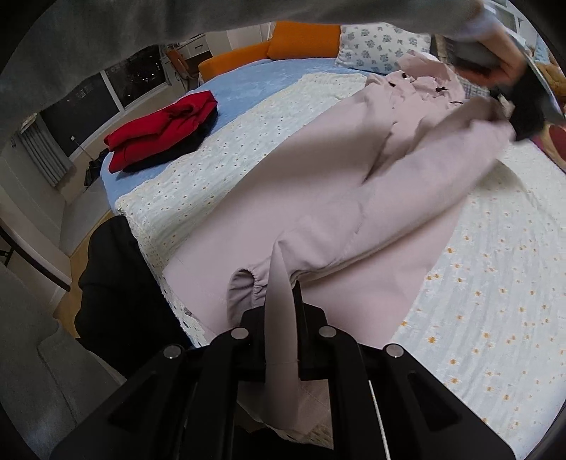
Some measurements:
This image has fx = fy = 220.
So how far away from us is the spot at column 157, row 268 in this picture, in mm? 271
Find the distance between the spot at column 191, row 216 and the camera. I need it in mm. 314
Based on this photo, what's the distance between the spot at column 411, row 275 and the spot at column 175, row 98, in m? 3.037
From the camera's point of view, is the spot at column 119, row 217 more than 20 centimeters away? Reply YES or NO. YES
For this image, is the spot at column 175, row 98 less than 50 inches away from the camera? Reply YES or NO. NO
